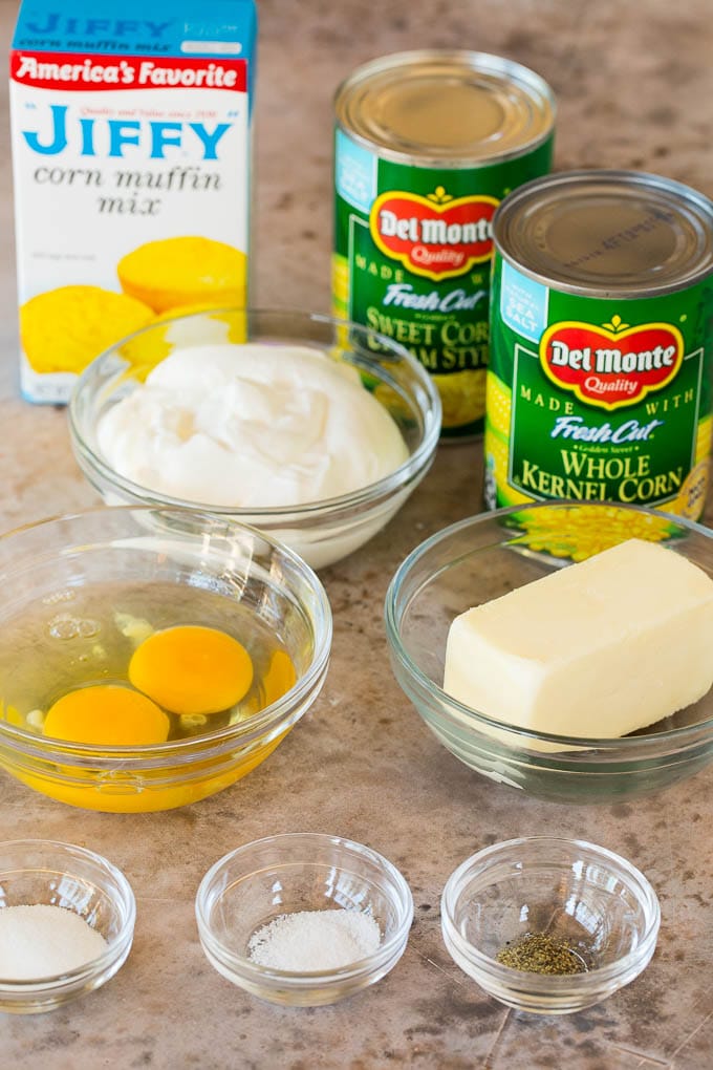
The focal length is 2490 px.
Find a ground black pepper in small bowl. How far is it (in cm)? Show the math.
Position in the image: (541, 956)
Edge pixels: (499, 950), (586, 963)
Span in pixels = √((586 - 499)² + (963 - 950)²) = 88 px
Physical span ≈ 2.4 cm
Distance from the camera = focal length × physical span / span in pixels = 2490 × 2.4 / 88 = 67.9 cm
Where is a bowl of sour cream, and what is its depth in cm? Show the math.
Position in the image: (261, 424)
Edge pixels: (71, 405), (437, 440)
Span in pixels = √((437 - 71)² + (440 - 405)²) = 368 px
Physical span ≈ 12.0 cm
Distance from the camera = focal length × physical span / span in pixels = 2490 × 12.0 / 368 = 81.2 cm
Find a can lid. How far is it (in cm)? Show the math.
Position in the image: (446, 107)
Edge pixels: (335, 103), (553, 111)
Span in pixels = √((553 - 335)² + (111 - 103)²) = 218 px
Physical span ≈ 7.4 cm
Distance from the camera = focal length × physical span / span in pixels = 2490 × 7.4 / 218 = 84.5 cm
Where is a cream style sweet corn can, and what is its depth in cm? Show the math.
Position in the image: (432, 204)
Edge pixels: (441, 52), (445, 437)
Span in pixels = √((445 - 441)² + (437 - 52)²) = 385 px
Physical span ≈ 13.0 cm
Distance from the camera = focal length × physical span / span in pixels = 2490 × 13.0 / 385 = 84.1 cm
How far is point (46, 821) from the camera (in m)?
0.734
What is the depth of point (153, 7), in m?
0.832
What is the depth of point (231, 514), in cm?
77.9
